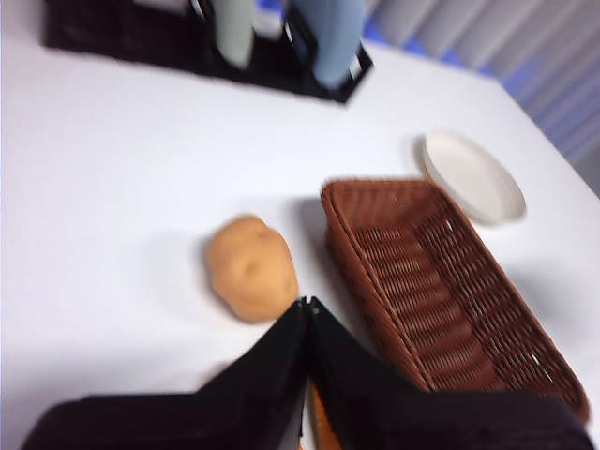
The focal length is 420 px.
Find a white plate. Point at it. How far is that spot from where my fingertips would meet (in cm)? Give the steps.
Where the fingertips would meet: pixel (306, 311), depth ~ 13.3 cm
White plate: pixel (472, 174), depth ~ 72.2 cm
Ahead = object depth - fingertip depth = 72.2 - 13.3 = 58.9 cm
Right of the fingertips ~ 28.0 cm
Down from the fingertips ~ -11.3 cm
Straight-line distance = sqrt(ahead**2 + right**2 + down**2) = sqrt(58.9**2 + 28.0**2 + (-11.3)**2) = 66.2 cm
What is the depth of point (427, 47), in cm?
100.0
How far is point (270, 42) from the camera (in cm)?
63.4
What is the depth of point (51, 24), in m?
0.420
